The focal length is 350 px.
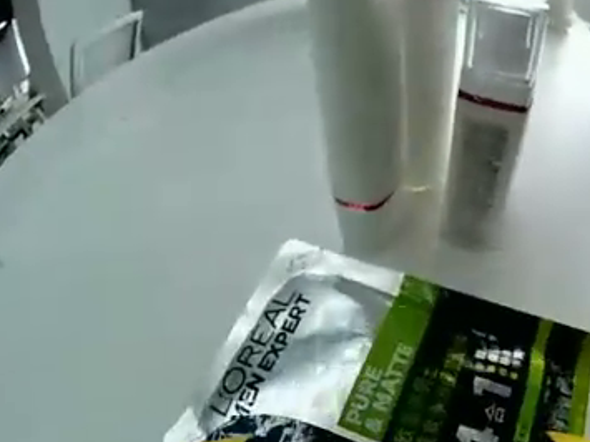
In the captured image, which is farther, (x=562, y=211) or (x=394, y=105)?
(x=562, y=211)

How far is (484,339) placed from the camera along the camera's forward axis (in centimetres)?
12.1

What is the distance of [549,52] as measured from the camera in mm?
418

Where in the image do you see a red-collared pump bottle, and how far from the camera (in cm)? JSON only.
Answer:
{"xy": [429, 63], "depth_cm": 14.2}

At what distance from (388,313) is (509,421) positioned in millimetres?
68

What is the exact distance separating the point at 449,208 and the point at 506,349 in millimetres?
70

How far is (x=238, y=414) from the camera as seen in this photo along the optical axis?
0.414 feet

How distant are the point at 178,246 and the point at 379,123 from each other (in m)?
0.143

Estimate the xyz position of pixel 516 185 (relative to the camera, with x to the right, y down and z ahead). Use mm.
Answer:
(136, -28, 190)

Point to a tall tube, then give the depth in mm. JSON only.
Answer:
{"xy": [344, 47], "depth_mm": 102}

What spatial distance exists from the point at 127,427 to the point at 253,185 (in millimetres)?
165

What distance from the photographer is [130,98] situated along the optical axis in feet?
1.705

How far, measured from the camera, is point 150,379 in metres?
0.149

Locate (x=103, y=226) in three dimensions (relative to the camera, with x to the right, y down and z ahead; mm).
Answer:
(-156, -3, 255)

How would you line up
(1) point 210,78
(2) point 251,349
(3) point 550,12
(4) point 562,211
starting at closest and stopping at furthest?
(2) point 251,349, (4) point 562,211, (1) point 210,78, (3) point 550,12

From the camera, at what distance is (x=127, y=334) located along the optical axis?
0.565 ft

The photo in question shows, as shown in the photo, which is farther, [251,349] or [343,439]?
[251,349]

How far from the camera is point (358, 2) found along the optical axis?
0.092 meters

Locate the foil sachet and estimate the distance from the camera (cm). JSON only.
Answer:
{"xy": [386, 412], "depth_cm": 11.1}

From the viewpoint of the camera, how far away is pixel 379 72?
4.32 inches

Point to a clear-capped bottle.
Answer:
(486, 115)

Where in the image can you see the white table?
[70, 299]
